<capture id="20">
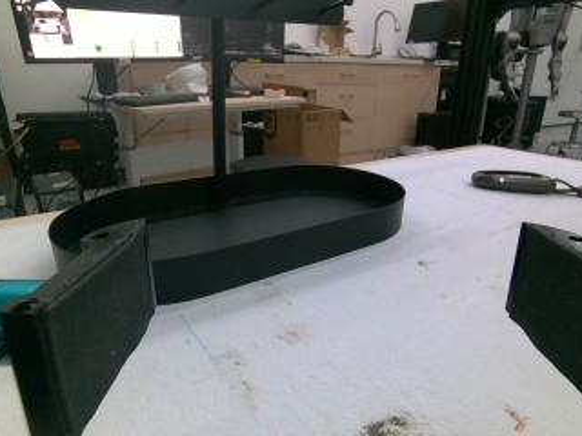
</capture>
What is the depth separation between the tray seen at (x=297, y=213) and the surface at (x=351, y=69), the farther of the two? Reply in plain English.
The surface at (x=351, y=69) sits 230.5 cm further back.
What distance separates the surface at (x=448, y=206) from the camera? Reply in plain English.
About 41.4 cm.
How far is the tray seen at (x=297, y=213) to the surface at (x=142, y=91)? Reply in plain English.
approx 160.1 cm
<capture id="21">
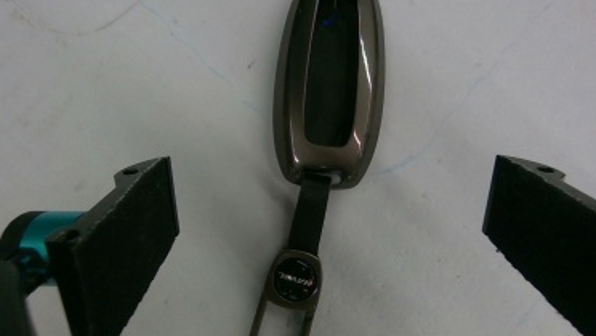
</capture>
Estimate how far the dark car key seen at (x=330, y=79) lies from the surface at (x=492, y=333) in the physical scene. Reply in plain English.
Close to 11.3 cm.
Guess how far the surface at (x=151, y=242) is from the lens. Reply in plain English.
Looks like 8.2 cm.
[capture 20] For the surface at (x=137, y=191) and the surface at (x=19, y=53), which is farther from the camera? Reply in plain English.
The surface at (x=19, y=53), by depth.
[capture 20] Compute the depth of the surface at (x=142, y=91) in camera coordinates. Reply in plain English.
I'd estimate 173.6 cm.
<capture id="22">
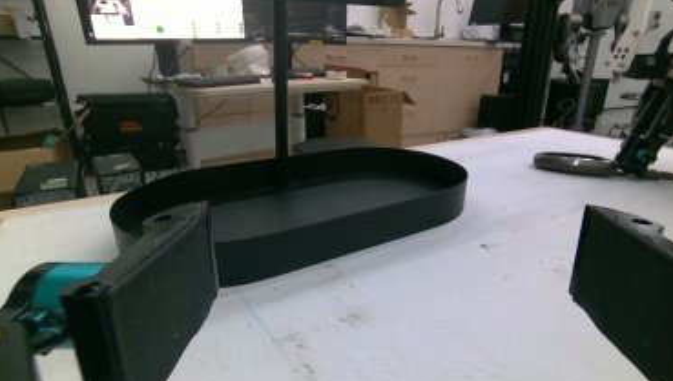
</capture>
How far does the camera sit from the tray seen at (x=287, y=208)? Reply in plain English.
The tray seen at (x=287, y=208) sits about 35.7 cm away.
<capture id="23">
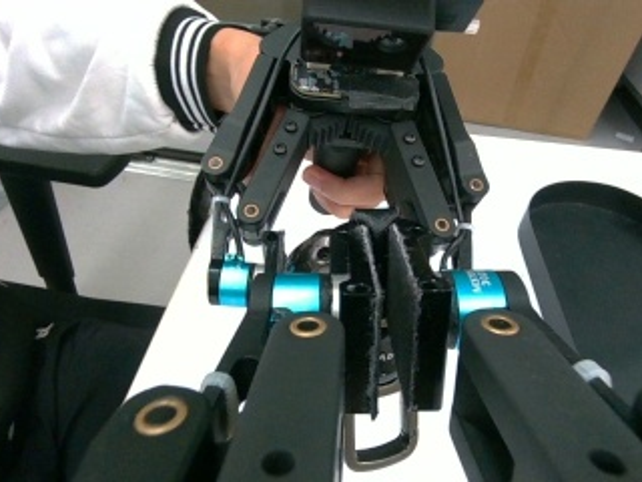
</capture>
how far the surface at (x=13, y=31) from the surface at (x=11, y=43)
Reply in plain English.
It's about 0.8 cm.
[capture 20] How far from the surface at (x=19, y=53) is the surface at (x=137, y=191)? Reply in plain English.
~274.9 cm
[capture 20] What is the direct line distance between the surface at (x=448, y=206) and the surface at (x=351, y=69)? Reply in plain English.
I'd say 250.2 cm.
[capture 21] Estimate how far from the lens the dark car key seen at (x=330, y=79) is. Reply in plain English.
Roughly 12.5 cm.
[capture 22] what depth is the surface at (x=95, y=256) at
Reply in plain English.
It's about 28.2 cm away.
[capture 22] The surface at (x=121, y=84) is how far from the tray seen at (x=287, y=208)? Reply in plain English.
Around 277.5 cm, point to point.
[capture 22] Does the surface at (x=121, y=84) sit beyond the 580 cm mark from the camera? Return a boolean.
False
